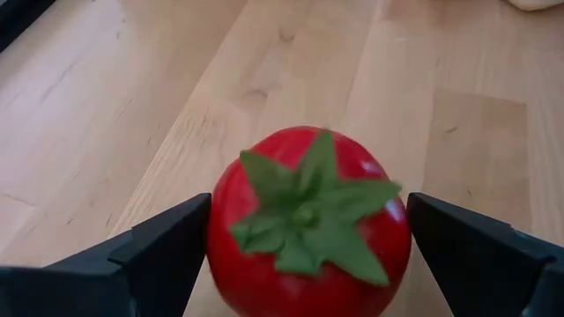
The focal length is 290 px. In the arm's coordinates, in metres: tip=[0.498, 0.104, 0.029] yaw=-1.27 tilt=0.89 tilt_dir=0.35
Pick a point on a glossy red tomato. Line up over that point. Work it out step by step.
Glossy red tomato: at (307, 230)
Where the gripper would land: (310, 211)
Offset right in the image ~ -0.002 m
Offset up in the image ~ -0.016 m
Image right, in the arm's axes = (cos(yaw), sin(yaw)) = (cos(-1.27), sin(-1.27)) = (0.296, -0.955)
Image up, in the arm's axes = (-sin(yaw), cos(yaw)) = (0.955, 0.296)
Move = offset right * image right + offset up * image up = -0.002 * (0.296, -0.955) + (-0.016) * (0.955, 0.296) = (-0.016, -0.003) m
Target = tip + move = (0.498, 0.104) + (-0.016, -0.003) = (0.482, 0.101) m
Distance to move = sqrt((-0.016)**2 + (-0.003)**2) = 0.016 m
Lined up before moving (within 0.02 m)? 0.016 < 0.02, so yes
